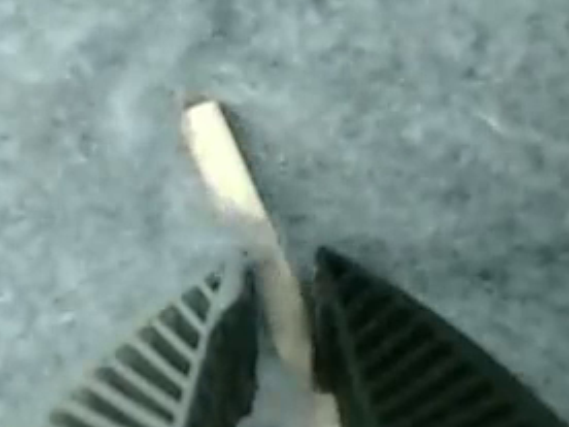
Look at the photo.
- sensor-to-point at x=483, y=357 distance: 10.3 centimeters
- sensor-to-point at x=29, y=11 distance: 11.5 centimeters
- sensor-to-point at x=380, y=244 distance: 12.2 centimeters
